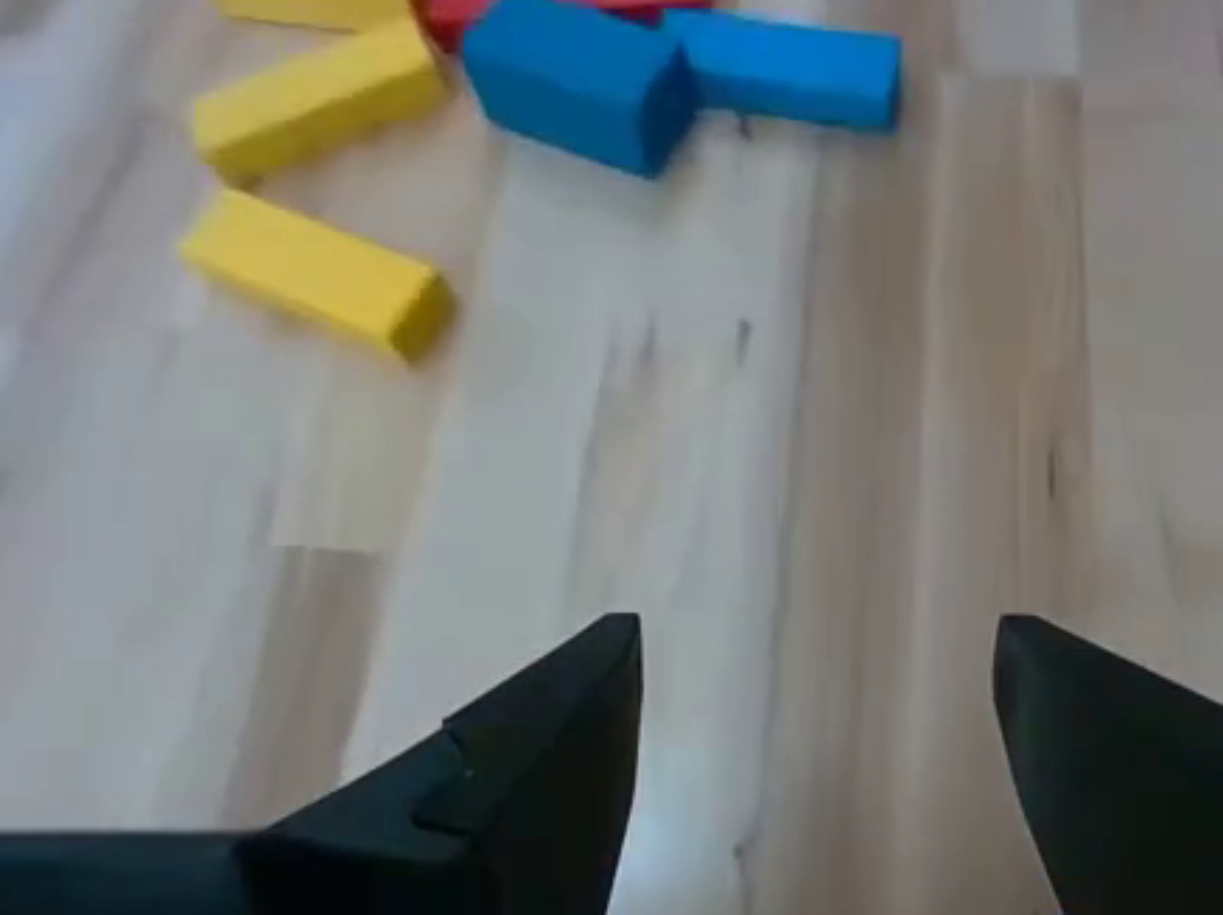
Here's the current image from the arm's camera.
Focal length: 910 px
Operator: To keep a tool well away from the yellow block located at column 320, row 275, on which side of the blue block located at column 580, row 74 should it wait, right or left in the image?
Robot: right
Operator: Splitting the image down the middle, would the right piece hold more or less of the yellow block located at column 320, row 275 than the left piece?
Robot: less
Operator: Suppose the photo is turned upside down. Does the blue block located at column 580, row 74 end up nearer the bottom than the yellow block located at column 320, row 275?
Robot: yes
